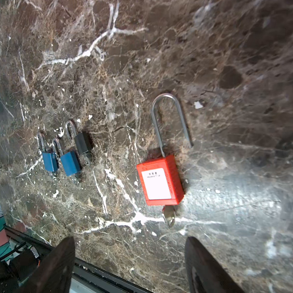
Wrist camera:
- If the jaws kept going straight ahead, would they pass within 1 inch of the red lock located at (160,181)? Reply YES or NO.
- NO
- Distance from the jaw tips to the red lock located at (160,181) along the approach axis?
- 3.0 inches
